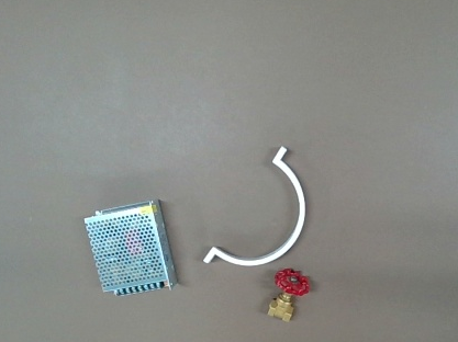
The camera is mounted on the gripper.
is the perforated metal box at x=131, y=248 over 5 centimetres wide
Write 1 for yes and 0 for no. 1
From the camera, how far is the white curved strip at x=215, y=252? Give it in centimetres. A rough figure will do. 61
